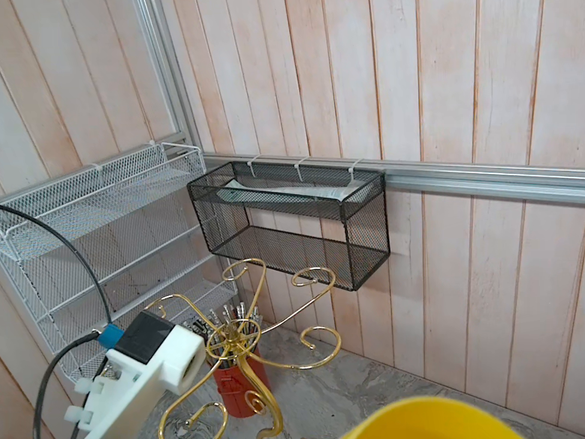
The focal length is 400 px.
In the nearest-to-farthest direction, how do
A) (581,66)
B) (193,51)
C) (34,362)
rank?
(581,66), (34,362), (193,51)

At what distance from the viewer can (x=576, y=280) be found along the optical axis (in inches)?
19.99

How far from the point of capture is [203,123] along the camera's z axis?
86.2 cm

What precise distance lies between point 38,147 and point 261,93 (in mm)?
371

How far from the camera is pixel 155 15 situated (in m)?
0.792

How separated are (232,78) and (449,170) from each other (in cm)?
43.5

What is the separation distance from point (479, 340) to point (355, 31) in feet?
1.612

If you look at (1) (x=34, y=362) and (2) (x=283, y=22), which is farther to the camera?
(1) (x=34, y=362)

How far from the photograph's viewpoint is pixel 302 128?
714 millimetres

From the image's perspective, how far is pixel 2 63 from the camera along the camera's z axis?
65.4 cm

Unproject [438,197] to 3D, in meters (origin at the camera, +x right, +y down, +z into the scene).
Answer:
(0.221, -0.030, 0.598)

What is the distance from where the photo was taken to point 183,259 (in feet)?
2.896

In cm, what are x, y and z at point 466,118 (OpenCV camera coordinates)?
(23.3, -12.4, 53.6)

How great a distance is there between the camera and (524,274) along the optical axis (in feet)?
1.810

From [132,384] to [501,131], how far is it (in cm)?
49.8

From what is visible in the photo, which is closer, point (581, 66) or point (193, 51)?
point (581, 66)

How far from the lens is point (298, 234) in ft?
2.491

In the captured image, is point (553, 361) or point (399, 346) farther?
point (399, 346)

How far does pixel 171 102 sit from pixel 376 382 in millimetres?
651

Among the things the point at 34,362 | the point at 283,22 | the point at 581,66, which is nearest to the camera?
the point at 581,66

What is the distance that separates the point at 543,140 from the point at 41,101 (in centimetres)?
74.0

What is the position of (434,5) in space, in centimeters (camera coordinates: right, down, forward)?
(17.9, -24.6, 51.7)

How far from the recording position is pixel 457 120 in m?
0.544
